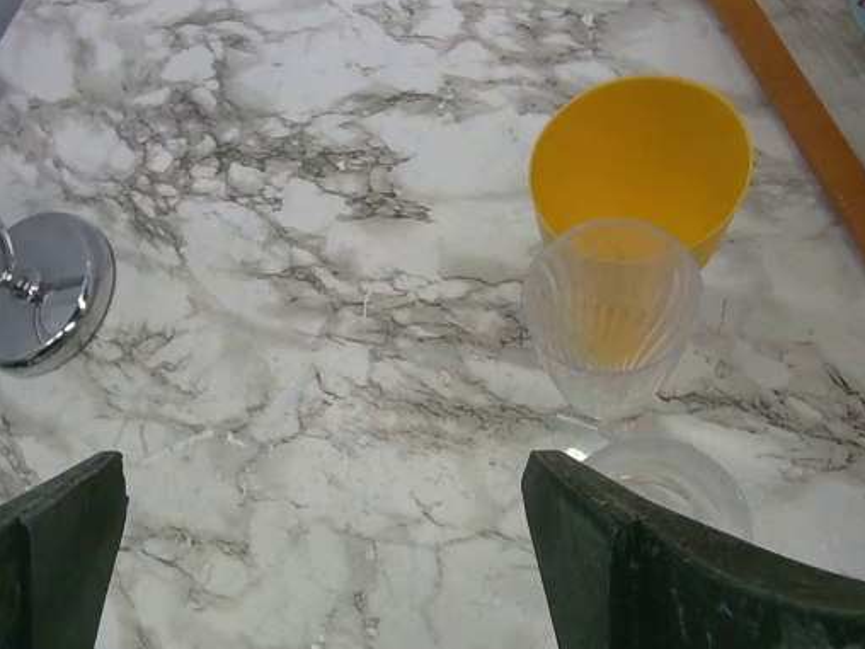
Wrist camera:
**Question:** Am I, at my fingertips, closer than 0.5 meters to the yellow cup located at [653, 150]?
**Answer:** Yes

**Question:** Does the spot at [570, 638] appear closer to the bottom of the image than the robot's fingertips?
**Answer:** Yes

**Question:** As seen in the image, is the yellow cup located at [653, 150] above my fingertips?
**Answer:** Yes

